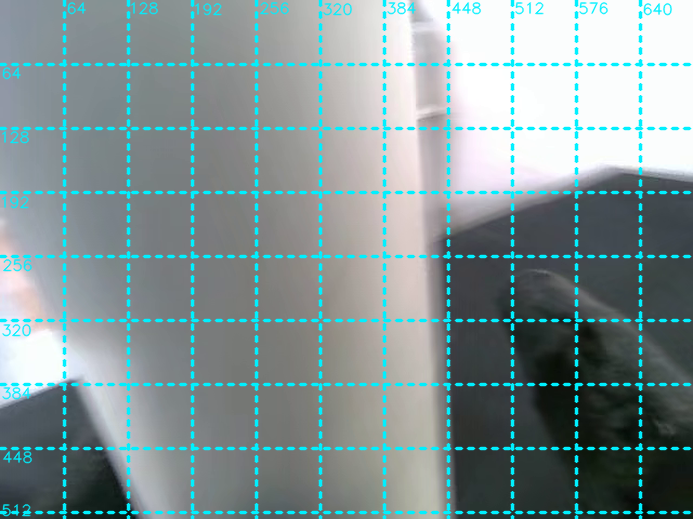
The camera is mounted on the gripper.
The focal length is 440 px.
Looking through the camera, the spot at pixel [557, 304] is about 70 mm away.
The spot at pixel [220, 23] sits 44 mm from the camera.
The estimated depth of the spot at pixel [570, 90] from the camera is 605 mm.
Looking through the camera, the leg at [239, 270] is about 51 mm away.
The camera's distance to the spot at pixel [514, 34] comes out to 642 mm.
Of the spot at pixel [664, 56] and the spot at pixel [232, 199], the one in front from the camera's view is the spot at pixel [232, 199].
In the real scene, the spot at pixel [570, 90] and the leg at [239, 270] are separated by 679 mm, point to point.
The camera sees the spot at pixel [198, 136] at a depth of 49 mm.
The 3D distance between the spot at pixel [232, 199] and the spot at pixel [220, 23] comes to 18 mm.
